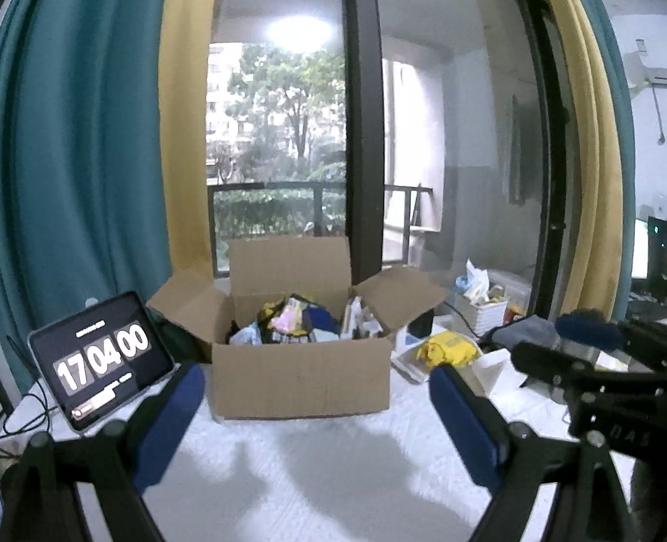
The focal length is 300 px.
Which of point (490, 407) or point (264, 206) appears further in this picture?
point (264, 206)

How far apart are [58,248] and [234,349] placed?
37.5 centimetres

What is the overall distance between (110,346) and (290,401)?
1.071 ft

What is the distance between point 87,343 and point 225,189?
421 millimetres

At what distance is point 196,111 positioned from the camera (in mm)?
427

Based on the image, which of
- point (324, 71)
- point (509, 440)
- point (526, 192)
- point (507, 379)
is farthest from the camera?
point (526, 192)

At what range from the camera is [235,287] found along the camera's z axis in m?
0.61

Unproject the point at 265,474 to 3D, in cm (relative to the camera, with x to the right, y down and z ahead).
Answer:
(-8.2, 25.9, 31.3)

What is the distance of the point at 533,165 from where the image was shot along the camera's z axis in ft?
3.00

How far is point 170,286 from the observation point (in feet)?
1.51

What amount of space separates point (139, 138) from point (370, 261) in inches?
21.08

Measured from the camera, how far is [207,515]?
236mm

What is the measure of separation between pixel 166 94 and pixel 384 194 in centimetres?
49.5

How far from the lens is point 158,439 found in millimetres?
67

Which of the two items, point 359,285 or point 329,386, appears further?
point 359,285

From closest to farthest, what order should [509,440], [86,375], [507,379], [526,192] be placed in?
1. [509,440]
2. [86,375]
3. [507,379]
4. [526,192]

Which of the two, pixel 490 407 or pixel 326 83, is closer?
pixel 490 407

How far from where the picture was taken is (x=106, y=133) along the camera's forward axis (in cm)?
35.6

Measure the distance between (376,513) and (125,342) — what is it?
48.0 cm

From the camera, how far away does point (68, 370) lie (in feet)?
1.04

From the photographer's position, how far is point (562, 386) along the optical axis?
0.11m

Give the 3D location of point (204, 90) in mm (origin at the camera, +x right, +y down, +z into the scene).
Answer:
(-216, -317, 421)

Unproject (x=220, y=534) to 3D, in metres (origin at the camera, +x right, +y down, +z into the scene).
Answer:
(-0.117, 0.284, 0.213)
